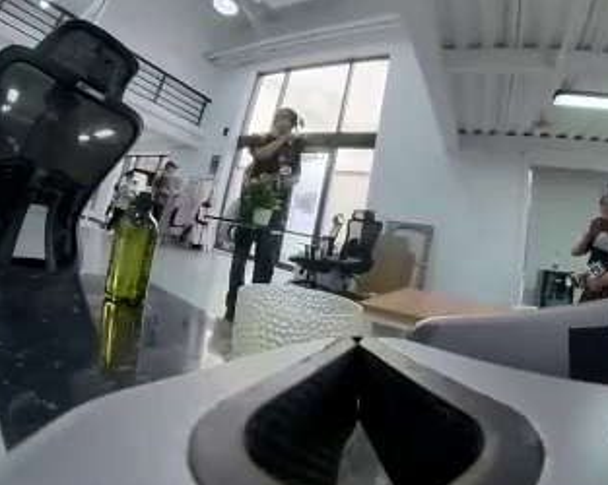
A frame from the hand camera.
### Guess how far the surface at (420, 140) is from the lens.
(A) 4.09 metres
(B) 1.93 metres
A

### Could you work out the distance between the surface at (366, 136) and the surface at (426, 278)?
(A) 2.48 metres
(B) 1.53 metres
(C) 4.02 metres
(D) 6.52 metres
A

### checking depth order, the surface at (144, 18) or the surface at (189, 144) nearer the camera?
(A) the surface at (189, 144)
(B) the surface at (144, 18)
B

### What's the distance to the surface at (164, 76) from the camera position?
(A) 15.47 metres
(B) 8.98 metres
(C) 5.21 metres
C

